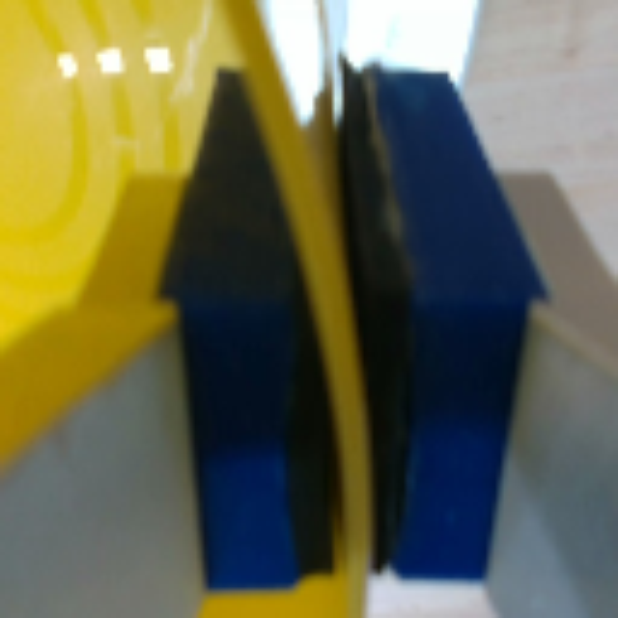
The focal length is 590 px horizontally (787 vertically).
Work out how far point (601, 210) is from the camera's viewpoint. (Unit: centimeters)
23.7 cm
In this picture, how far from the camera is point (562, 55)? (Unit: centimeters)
20.8 cm
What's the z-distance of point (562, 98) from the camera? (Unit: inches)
8.5 in
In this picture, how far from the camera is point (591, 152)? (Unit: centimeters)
22.5 cm
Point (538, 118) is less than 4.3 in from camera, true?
No
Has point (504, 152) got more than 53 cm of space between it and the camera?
No
